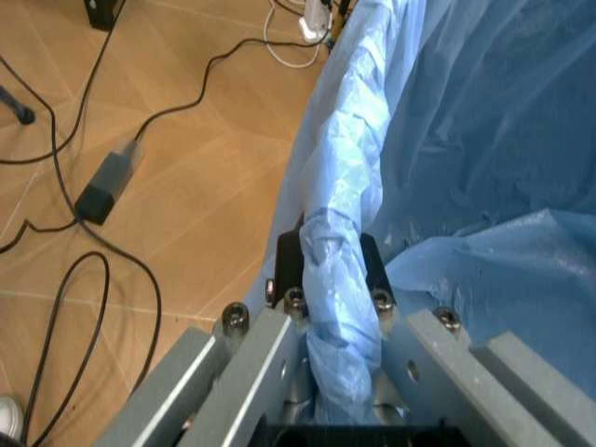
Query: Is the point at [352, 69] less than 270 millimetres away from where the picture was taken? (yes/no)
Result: yes
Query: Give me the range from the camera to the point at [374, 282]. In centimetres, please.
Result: 10.2
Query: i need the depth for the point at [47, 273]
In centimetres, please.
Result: 57.0
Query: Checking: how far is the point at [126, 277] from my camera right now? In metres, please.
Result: 0.595
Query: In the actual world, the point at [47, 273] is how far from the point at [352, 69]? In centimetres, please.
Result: 68.6
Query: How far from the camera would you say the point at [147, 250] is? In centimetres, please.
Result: 62.6
